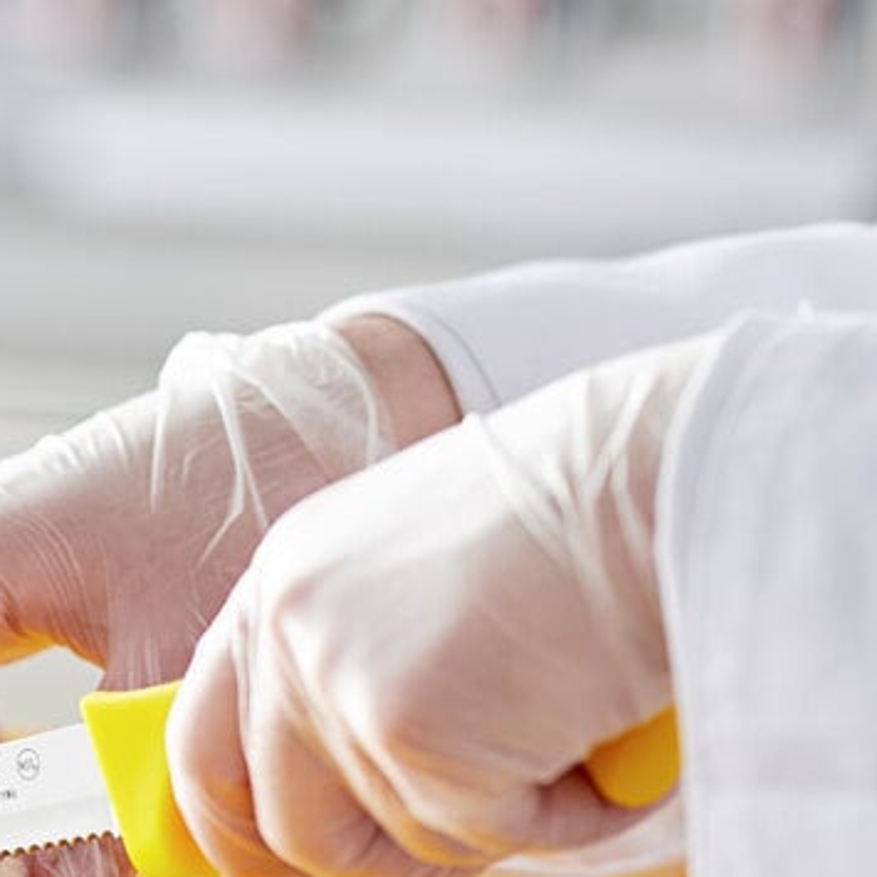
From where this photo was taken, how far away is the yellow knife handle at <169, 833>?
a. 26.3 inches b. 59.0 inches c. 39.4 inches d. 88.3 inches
c. 39.4 inches
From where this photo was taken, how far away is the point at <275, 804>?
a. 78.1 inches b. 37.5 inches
b. 37.5 inches
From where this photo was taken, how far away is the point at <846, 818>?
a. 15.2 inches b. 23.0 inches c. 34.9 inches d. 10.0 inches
c. 34.9 inches
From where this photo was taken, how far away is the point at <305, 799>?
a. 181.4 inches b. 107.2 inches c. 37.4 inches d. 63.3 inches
c. 37.4 inches
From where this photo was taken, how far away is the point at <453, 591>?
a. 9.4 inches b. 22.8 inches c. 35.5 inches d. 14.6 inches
c. 35.5 inches
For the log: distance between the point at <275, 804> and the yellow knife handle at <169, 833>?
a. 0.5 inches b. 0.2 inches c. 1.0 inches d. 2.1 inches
d. 2.1 inches
